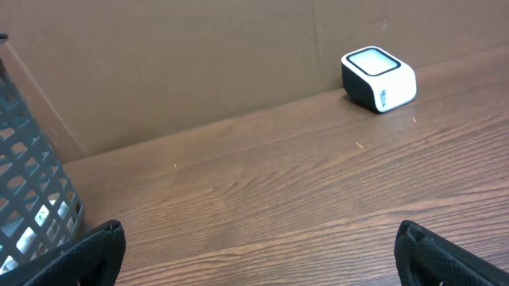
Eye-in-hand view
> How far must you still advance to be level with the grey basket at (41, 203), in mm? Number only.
161
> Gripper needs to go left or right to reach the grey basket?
left
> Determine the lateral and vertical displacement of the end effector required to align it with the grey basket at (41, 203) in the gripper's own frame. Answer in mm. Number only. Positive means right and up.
[-246, -119]
